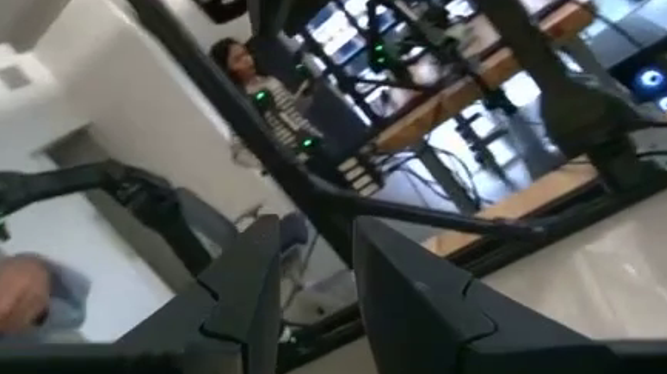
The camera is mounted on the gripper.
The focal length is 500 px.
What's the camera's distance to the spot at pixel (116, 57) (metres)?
3.846

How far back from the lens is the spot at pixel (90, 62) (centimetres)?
393.8

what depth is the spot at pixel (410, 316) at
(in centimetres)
8.1

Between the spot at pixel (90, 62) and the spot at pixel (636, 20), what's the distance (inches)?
147.7

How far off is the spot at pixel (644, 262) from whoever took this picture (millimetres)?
577

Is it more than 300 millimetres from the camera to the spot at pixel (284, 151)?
Yep.

